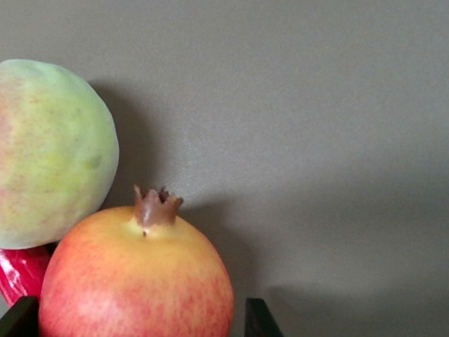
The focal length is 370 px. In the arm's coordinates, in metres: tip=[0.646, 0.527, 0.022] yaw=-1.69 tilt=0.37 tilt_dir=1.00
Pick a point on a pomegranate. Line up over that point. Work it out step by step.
Pomegranate: pixel (135, 296)
Spot straight below the gripper: (146, 307)
Error right in the picture ≈ 0.015 m (as if seen from straight overhead; perspective puts the point's pixel left of the landing spot)
Error up in the picture ≈ 0.019 m
Picture right, in the arm's axes = (cos(yaw), sin(yaw)) = (cos(-1.69), sin(-1.69)) = (-0.119, -0.993)
Picture up, in the arm's axes = (-sin(yaw), cos(yaw)) = (0.993, -0.119)
Move = error right × picture right + error up × picture up = 0.015 × (-0.119, -0.993) + 0.019 × (0.993, -0.119) = (0.017, -0.017) m
New position = tip + move = (0.646, 0.527) + (0.017, -0.017) = (0.663, 0.510) m
Length of the move = √(0.017² + (-0.017)²) = 0.024 m
Lined up before moving (within 0.02 m)? 0.024 ≥ 0.02, so no
